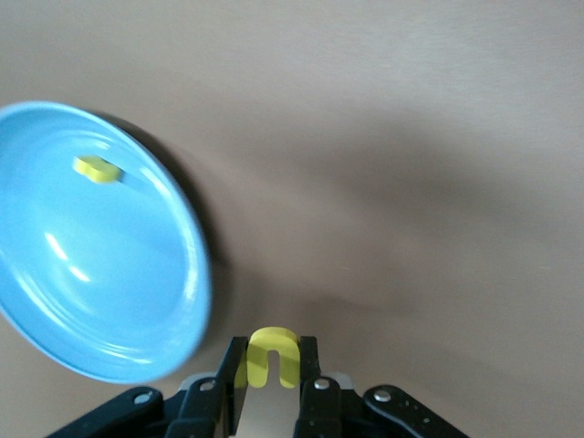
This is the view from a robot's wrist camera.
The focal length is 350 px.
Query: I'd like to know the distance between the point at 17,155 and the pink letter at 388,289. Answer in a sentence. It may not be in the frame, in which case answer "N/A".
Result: N/A
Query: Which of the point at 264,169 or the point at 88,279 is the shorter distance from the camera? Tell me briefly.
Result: The point at 264,169, it seems.
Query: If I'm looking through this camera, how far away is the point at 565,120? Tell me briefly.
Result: Maybe 6.2 in.
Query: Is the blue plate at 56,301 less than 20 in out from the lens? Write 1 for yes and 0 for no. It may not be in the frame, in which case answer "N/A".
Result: 1
